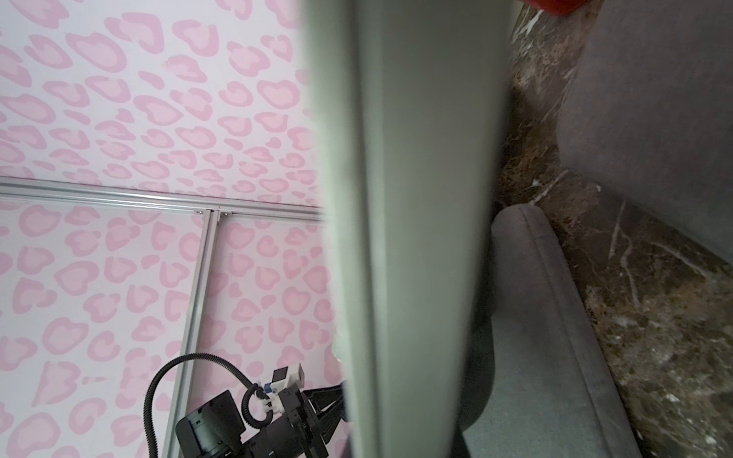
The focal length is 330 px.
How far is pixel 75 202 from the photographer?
0.869 meters

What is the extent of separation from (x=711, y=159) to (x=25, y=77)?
0.881 metres

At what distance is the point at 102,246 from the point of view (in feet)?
2.790

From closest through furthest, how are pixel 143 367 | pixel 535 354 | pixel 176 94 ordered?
pixel 535 354 < pixel 176 94 < pixel 143 367

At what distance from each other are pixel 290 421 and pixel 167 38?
0.557 meters

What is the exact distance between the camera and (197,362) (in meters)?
0.814

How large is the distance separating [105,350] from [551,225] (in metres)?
0.911

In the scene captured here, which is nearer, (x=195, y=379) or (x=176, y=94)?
(x=176, y=94)

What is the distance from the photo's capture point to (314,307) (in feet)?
3.011

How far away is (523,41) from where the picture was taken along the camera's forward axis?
324 millimetres

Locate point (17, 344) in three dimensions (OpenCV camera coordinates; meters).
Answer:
(-0.700, 0.215, 0.754)

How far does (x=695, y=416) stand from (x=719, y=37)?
0.614 feet

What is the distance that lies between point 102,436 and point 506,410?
0.822 meters

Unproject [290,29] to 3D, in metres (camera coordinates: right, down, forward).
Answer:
(-0.112, -0.283, 0.504)

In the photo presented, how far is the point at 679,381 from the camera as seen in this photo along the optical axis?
17.9 centimetres

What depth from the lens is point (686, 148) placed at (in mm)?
151

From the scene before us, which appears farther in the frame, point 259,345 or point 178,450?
point 259,345

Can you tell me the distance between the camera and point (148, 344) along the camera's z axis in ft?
2.633

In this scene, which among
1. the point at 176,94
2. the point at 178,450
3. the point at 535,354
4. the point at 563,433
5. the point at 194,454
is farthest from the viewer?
the point at 178,450

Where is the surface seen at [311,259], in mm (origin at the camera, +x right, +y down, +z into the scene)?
(-149, 79, 965)

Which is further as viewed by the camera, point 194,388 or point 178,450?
point 194,388

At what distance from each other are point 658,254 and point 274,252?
871mm

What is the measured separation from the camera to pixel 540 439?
0.238 m
